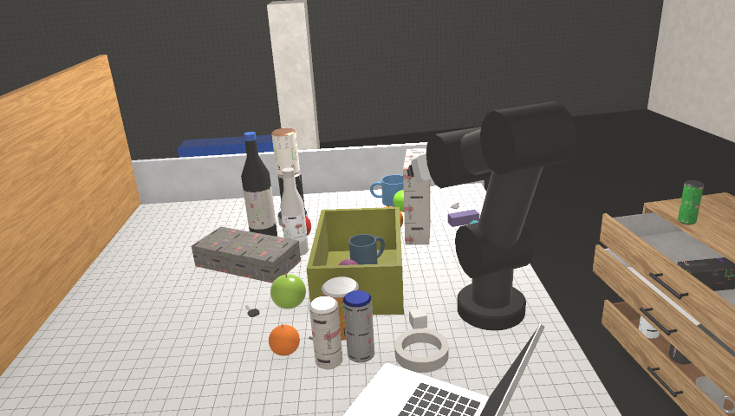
Of the spot at (12,340) and the can @ (285,150), which is a longer way from the camera? -> Of the spot at (12,340) and the can @ (285,150), the more remote from the camera is the can @ (285,150).
Can you measure the spot at (12,340) to the spot at (380,367), in m? -> The distance of the spot at (12,340) from the spot at (380,367) is about 0.8 m.
how far is it the block @ (463,217) to the can @ (285,150)
[m] -> The segment joining the block @ (463,217) and the can @ (285,150) has a length of 0.5 m.
Depth estimate for the block @ (463,217), please. [m] -> The photo places the block @ (463,217) at a depth of 1.6 m.
Guess how far the spot at (374,299) is from the lens. [m] -> The estimated depth of the spot at (374,299) from the camera is 1.2 m.
